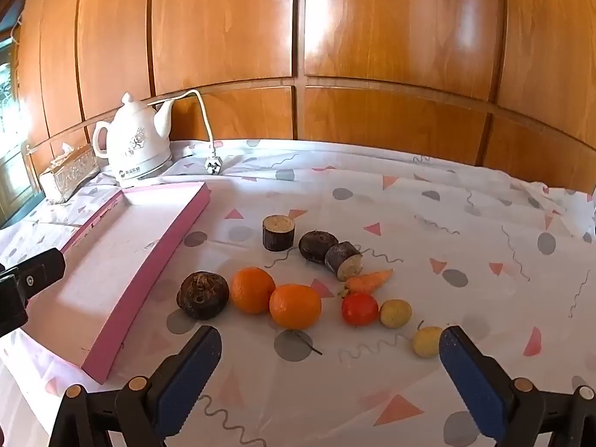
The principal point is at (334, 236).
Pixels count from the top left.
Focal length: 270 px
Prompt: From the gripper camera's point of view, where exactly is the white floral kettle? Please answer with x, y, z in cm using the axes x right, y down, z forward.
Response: (-38.1, -19.0, 40.2)

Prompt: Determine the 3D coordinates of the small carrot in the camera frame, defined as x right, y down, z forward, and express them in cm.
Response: (3.7, 3.2, 23.8)

